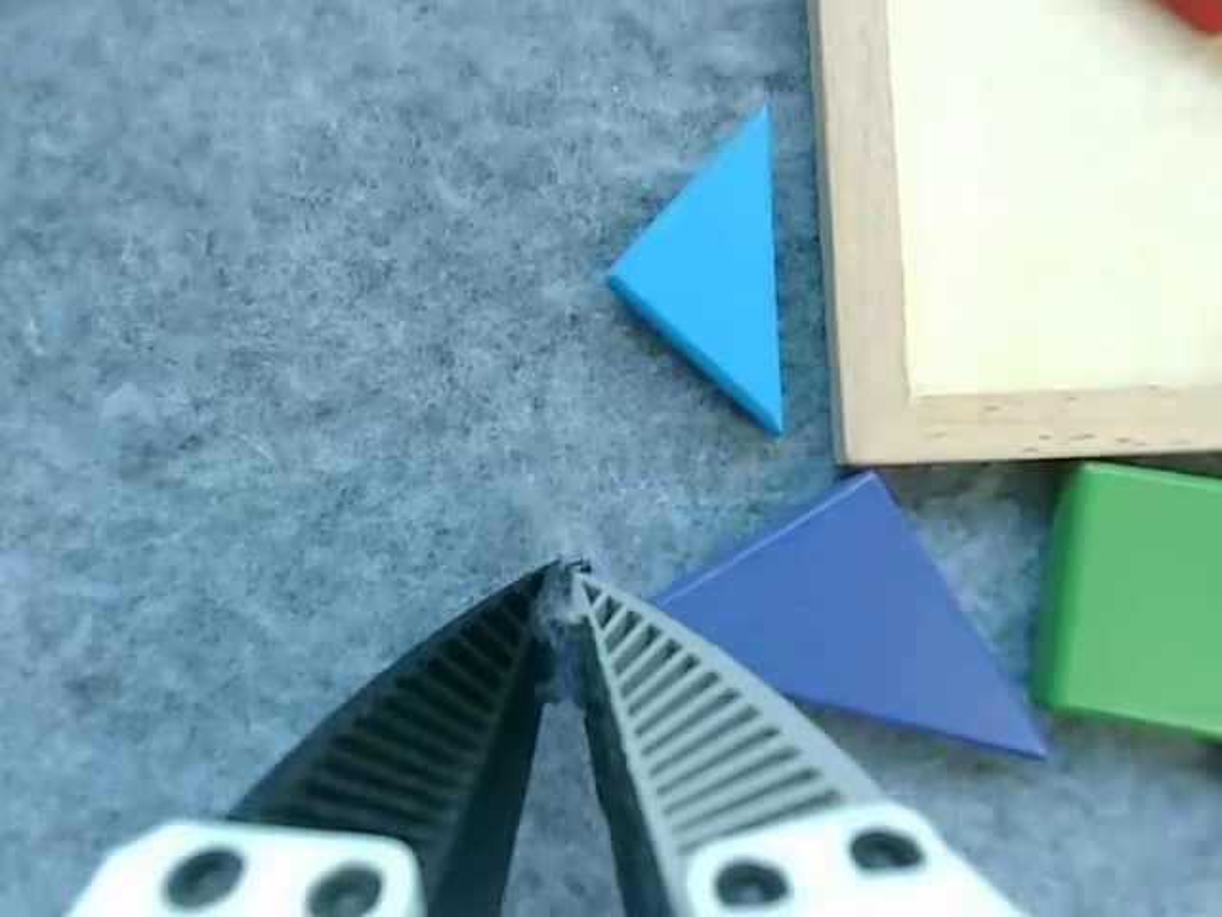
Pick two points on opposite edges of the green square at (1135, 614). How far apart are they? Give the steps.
Physical size: about 3.3 cm
Edge pixels: (1124, 717), (1153, 470)
Size in pixels = sqrt((1153 - 1124)^2 + (717 - 470)^2) = 249 px
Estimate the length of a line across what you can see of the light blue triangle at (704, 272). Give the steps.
Physical size: about 2.3 cm
Edge pixels: (607, 277), (773, 270)
Size in pixels = sqrt((773 - 607)^2 + (277 - 270)^2) = 166 px
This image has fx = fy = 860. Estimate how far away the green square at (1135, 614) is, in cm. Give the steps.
Depth = focal length * physical size / size in pixels = 860 * 3.3 / 249 = 11.4 cm
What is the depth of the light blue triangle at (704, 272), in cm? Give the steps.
Depth = focal length * physical size / size in pixels = 860 * 2.3 / 166 = 11.9 cm
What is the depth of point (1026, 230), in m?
0.123
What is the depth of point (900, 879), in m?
0.070
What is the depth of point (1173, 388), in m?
0.119
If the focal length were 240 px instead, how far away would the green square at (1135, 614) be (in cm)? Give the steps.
Depth = focal length * physical size / size in pixels = 240 * 3.3 / 249 = 3.2 cm
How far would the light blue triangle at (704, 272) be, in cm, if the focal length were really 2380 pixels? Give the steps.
Depth = focal length * physical size / size in pixels = 2380 * 2.3 / 166 = 33.0 cm
